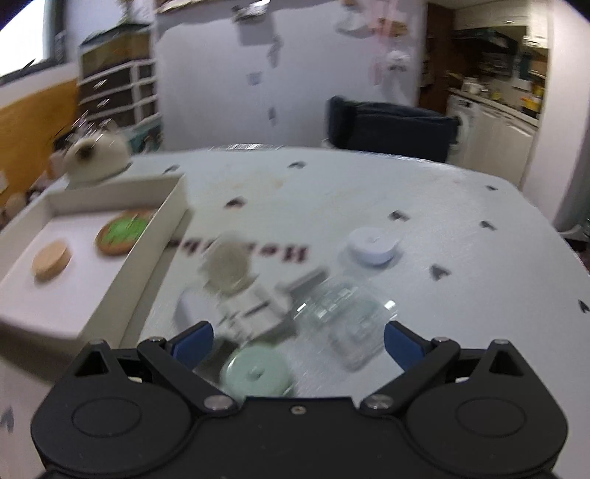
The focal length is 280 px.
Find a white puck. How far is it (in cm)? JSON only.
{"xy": [371, 246], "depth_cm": 28.7}
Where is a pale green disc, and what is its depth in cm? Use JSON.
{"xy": [256, 372], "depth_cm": 18.0}
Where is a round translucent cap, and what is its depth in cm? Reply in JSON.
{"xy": [227, 264], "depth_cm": 24.6}
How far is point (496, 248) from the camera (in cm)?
31.5
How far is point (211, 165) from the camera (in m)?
0.502
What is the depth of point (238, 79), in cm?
97.1
